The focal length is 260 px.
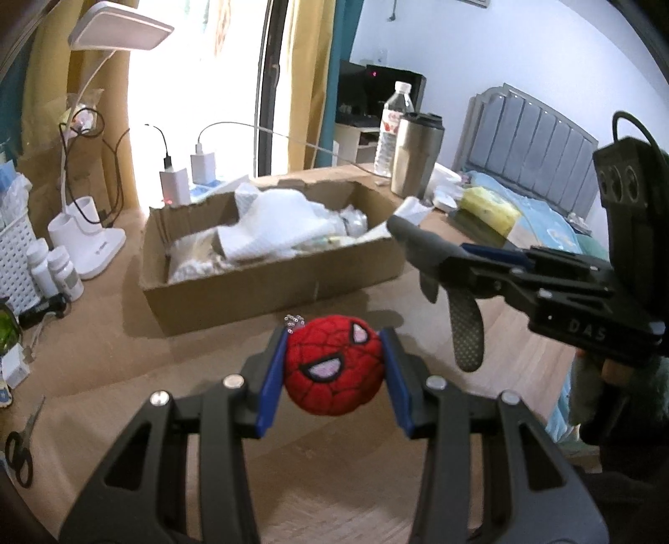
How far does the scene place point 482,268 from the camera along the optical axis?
0.129m

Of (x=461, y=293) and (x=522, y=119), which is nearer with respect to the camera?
(x=461, y=293)

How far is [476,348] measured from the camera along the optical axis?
13.4 cm

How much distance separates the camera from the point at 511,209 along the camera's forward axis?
406 millimetres

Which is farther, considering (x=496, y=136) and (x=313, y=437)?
(x=496, y=136)

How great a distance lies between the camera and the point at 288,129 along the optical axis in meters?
0.914

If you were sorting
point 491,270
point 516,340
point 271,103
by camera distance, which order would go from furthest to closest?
1. point 271,103
2. point 516,340
3. point 491,270

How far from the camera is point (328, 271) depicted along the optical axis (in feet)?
0.729

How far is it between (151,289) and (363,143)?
4.582 feet

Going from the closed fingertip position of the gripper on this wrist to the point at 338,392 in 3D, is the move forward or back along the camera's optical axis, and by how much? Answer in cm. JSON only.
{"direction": "back", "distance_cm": 3.9}

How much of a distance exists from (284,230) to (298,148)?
89.9 centimetres

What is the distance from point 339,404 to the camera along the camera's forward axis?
0.299ft

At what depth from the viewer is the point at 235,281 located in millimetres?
178

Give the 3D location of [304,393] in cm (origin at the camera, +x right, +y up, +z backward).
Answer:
(-1.1, -4.9, -9.3)

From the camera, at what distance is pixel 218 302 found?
0.613 ft

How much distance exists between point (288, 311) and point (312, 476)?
0.487ft

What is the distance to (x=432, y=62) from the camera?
143.5 cm

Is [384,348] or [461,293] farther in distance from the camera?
[461,293]

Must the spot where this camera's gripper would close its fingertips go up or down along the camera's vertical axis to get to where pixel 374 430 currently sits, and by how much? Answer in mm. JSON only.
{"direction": "down", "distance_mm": 81}

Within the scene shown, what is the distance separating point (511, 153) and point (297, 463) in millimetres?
2395

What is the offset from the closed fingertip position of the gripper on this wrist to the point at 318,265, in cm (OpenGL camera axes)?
(-1.1, 3.9, -7.7)

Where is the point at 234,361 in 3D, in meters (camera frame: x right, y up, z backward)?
(-0.079, -0.074, -0.188)

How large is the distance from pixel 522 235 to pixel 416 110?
1599mm

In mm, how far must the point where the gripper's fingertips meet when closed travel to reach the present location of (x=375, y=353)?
32

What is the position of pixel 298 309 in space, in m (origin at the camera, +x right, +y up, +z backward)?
(-0.032, -0.037, -0.238)

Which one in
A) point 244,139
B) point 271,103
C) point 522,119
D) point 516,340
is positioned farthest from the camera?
point 522,119

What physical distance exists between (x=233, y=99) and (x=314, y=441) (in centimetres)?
142.4
